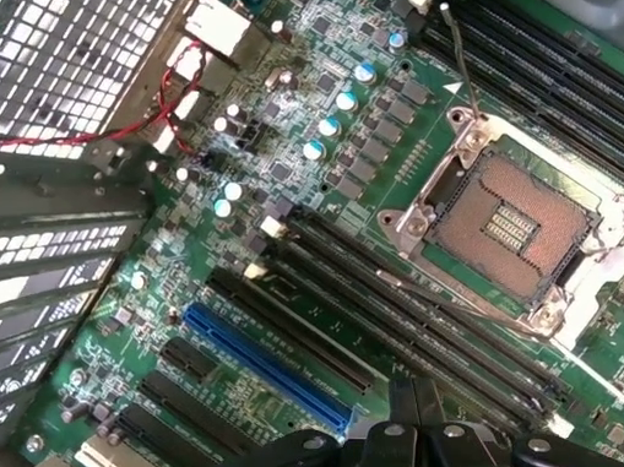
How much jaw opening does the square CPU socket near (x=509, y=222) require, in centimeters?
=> Something like 5.8 centimeters.
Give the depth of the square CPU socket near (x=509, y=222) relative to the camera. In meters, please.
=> I'd estimate 0.218 meters.
